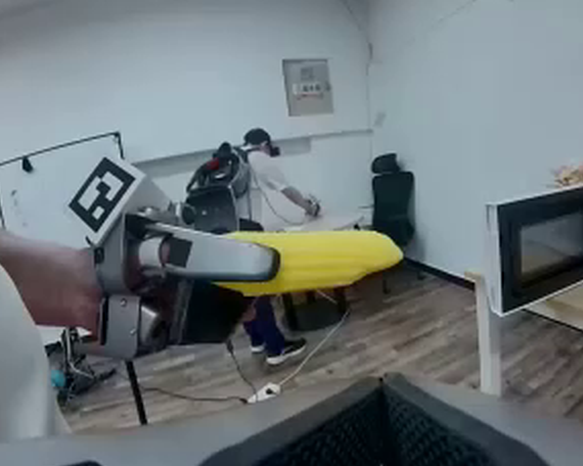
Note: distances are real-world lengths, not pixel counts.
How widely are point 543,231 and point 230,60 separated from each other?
2850 millimetres

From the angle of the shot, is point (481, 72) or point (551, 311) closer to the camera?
point (551, 311)

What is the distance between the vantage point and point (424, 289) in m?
2.361

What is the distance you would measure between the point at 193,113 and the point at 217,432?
2915mm

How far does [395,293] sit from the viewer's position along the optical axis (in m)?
2.435

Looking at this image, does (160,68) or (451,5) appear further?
(160,68)

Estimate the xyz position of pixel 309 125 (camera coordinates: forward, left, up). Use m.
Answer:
(2.868, -0.146, 1.018)

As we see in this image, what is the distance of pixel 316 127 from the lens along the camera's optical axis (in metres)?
2.882

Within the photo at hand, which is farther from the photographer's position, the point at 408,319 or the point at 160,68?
the point at 160,68

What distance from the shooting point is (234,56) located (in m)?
2.626

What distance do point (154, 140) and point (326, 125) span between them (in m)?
1.545

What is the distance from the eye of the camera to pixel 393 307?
2.203 metres

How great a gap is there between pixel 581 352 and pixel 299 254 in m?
1.751

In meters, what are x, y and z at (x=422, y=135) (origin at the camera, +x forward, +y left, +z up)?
(2.259, -1.026, 0.799)

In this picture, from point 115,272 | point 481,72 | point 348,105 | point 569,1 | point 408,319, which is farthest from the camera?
point 348,105

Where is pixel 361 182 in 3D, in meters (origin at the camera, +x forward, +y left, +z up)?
(3.059, -0.692, 0.513)

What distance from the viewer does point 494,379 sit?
2.734 ft

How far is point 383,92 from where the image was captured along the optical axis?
8.792 feet

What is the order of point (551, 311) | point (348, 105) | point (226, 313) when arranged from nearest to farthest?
1. point (226, 313)
2. point (551, 311)
3. point (348, 105)

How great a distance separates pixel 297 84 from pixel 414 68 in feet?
3.636

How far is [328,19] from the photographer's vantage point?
271.7cm

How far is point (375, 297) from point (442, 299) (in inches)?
22.18

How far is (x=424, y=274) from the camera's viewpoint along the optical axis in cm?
262.7
